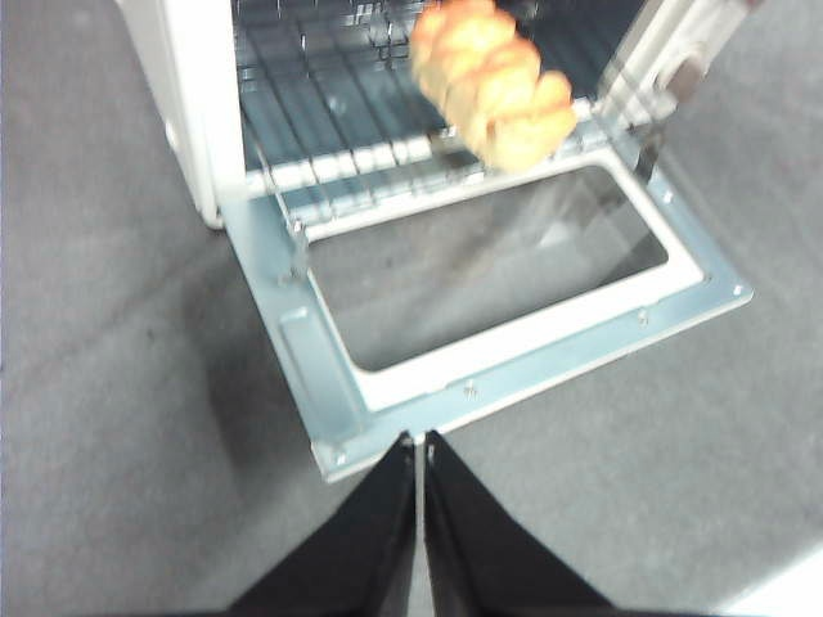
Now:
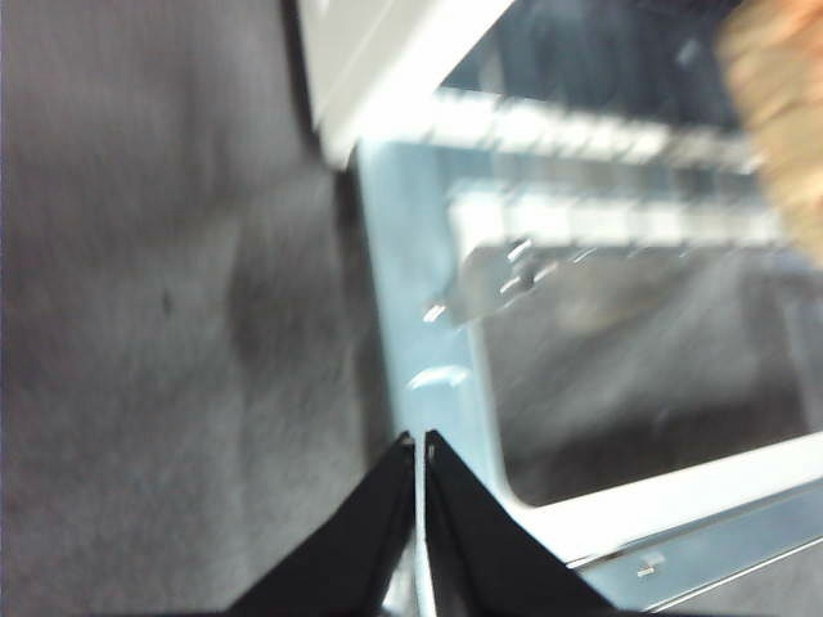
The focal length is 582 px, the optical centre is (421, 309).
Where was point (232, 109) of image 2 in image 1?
[164, 225]
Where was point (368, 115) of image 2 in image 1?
[212, 196]
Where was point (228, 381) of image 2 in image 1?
[194, 366]
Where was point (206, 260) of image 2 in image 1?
[167, 307]
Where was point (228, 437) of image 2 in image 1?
[201, 395]
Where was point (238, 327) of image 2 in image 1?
[194, 336]
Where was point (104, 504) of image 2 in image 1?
[140, 442]
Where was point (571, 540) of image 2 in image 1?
[406, 386]
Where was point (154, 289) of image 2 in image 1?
[142, 329]
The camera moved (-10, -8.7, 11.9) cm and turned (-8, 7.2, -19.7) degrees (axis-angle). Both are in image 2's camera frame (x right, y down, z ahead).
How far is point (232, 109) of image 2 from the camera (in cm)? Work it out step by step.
Match in image 1: (164, 225)
Lens distortion: small
Without the rotation = (164, 225) rotated by (8, -7.2, 19.7) degrees = (123, 27)
Disparity in x = 123 - 232 = -109 px
Pixels from centre = 123 - 421 = -298 px
Depth = (focal length * move right - pixels from centre * move ahead) / disparity = (582 * (-10) - (-298) * 11.9) / (-109) = (-5820 - (-3546.2)) / (-109) = -2273.8 / (-109) = 20.9 cm
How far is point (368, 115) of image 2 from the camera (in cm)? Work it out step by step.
Match in image 1: (212, 196)
Lens distortion: small
Without the rotation = (212, 196) rotated by (8, -7.2, 19.7) degrees = (185, 17)
Disparity in x = 185 - 368 = -183 px
Pixels from centre = 185 - 421 = -236 px
Depth = (focal length * move right - pixels from centre * move ahead) / disparity = (582 * (-10) - (-236) * 11.9) / (-183) = (-5820 - (-2808.4)) / (-183) = -3011.6 / (-183) = 16.5 cm
